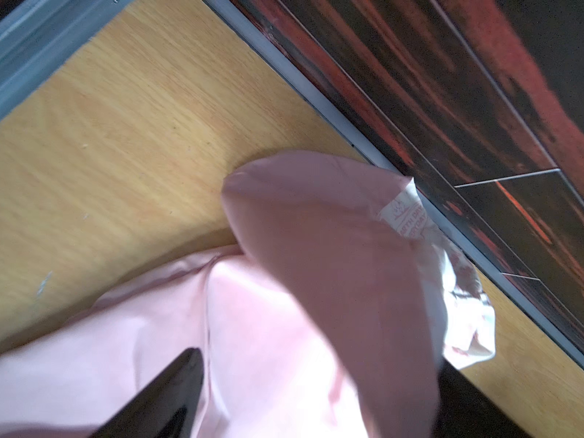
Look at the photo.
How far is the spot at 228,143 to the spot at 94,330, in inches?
Roughly 7.8 in.
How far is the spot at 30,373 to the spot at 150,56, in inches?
Roughly 10.9 in.
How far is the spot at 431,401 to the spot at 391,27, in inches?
Roughly 10.1 in.
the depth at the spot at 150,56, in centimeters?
Around 25.9 cm.
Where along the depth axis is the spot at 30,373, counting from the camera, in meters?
Around 0.202 m.
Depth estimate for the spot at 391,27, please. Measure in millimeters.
Roughly 214 mm.
